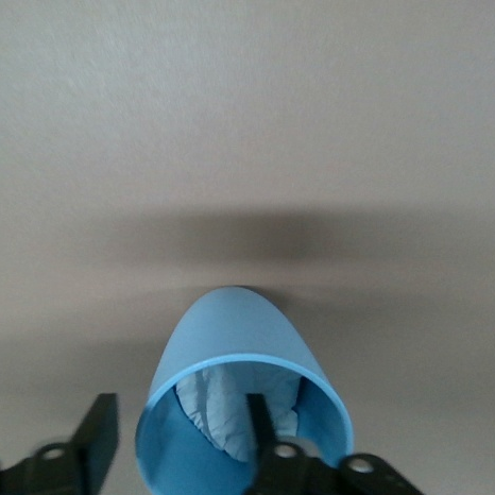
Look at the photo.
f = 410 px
**Question:** Straight-line distance, gripper fingertips to the plain blue cup near 232,324? A rough figure will do.
**Answer:** 4 centimetres

